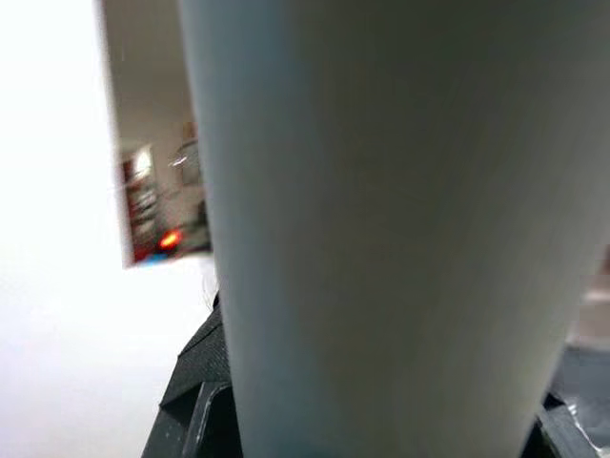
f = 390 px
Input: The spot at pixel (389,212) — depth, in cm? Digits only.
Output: 4.4
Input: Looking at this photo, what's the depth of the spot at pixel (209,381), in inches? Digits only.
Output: 2.6
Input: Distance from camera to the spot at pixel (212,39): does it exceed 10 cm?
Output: No
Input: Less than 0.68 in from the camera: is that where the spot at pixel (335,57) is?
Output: No
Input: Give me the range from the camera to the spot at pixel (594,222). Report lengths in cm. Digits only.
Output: 4.2
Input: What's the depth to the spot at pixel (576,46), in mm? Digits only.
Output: 36
